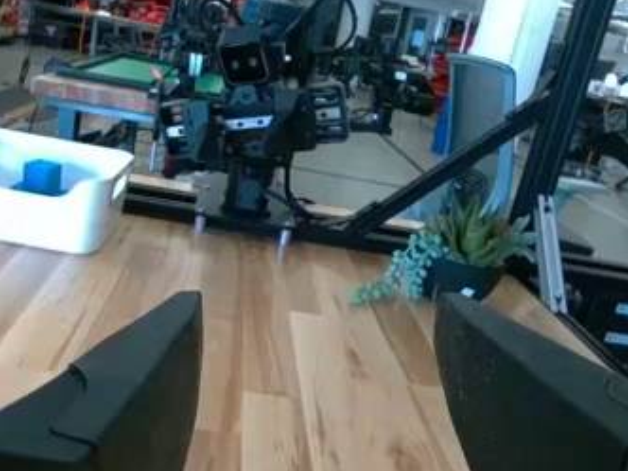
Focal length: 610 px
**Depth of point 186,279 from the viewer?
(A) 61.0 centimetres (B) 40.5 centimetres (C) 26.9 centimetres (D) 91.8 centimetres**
(A)

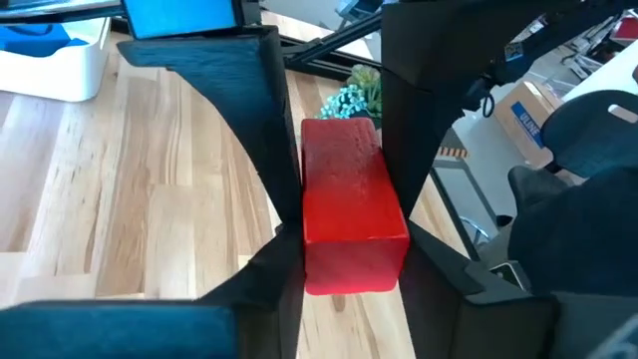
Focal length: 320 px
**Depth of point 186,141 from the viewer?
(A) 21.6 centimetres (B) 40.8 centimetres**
(B)

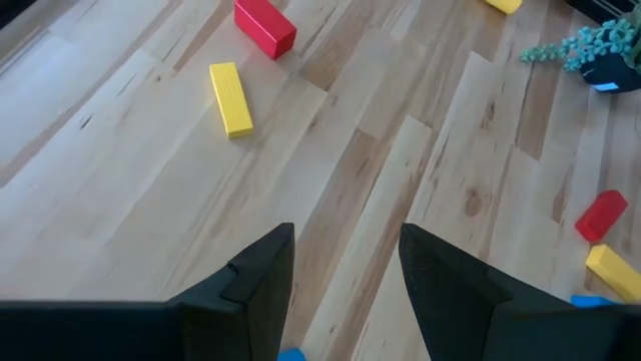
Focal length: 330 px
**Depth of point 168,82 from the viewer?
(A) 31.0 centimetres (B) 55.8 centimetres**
(A)

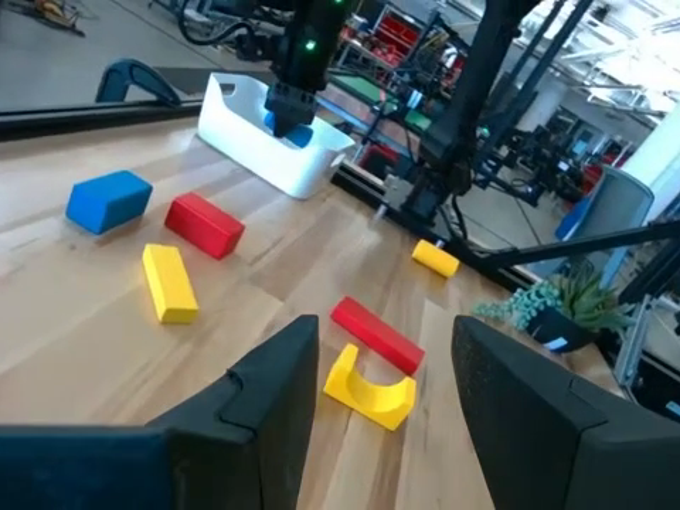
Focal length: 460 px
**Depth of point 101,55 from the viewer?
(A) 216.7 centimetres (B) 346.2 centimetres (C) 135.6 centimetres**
(B)

